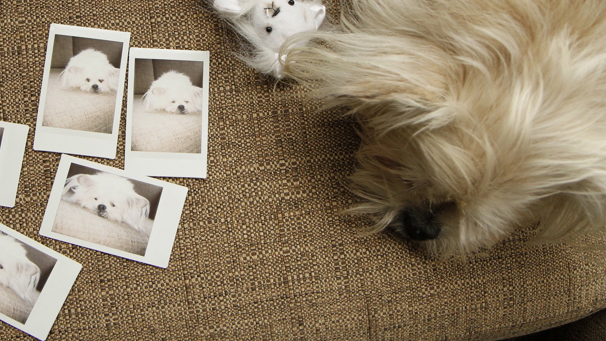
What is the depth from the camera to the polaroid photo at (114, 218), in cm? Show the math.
Opposite edges: (49, 196), (177, 230)
Physical size across the line of sight: about 8.9 cm
Size in pixels = sqrt((177 - 49)^2 + (230 - 196)^2) = 132 px
Focal length: about 1100 px
Distance from the camera = focal length * physical size / size in pixels = 1100 * 8.9 / 132 = 74.2 cm
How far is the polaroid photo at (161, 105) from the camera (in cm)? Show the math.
Opposite edges: (169, 49), (164, 176)
Physical size across the line of sight: about 8.6 cm
Size in pixels = sqrt((169 - 164)^2 + (176 - 49)^2) = 127 px
Distance from the camera = focal length * physical size / size in pixels = 1100 * 8.6 / 127 = 74.5 cm
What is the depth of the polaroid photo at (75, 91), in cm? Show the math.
Opposite edges: (90, 28), (74, 154)
Physical size across the line of sight: about 8.6 cm
Size in pixels = sqrt((90 - 74)^2 + (154 - 28)^2) = 127 px
Distance from the camera = focal length * physical size / size in pixels = 1100 * 8.6 / 127 = 74.5 cm
